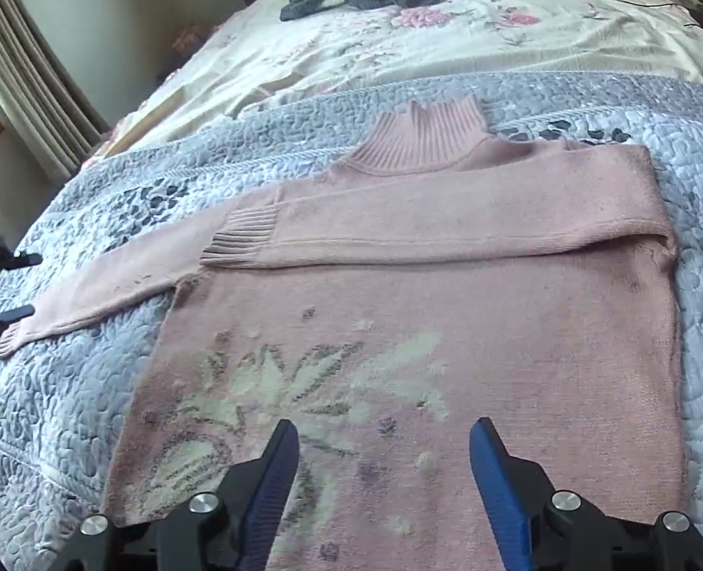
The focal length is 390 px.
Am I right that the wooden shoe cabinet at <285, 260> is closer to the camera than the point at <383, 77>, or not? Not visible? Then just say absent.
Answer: absent
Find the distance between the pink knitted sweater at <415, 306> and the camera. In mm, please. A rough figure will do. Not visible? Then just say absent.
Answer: 291 millimeters
